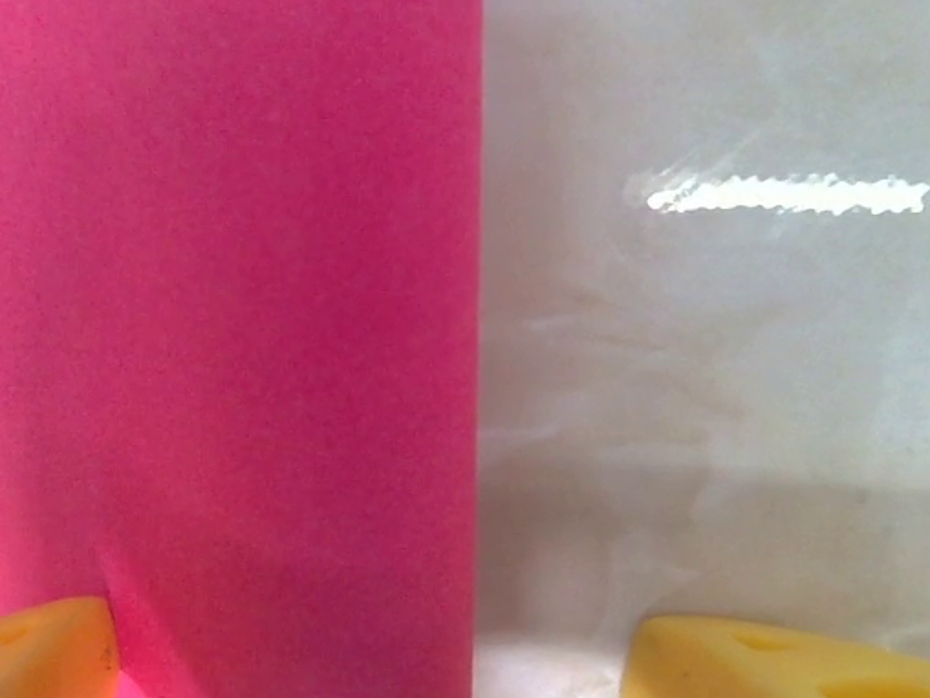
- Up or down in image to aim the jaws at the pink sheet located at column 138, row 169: up
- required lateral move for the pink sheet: left
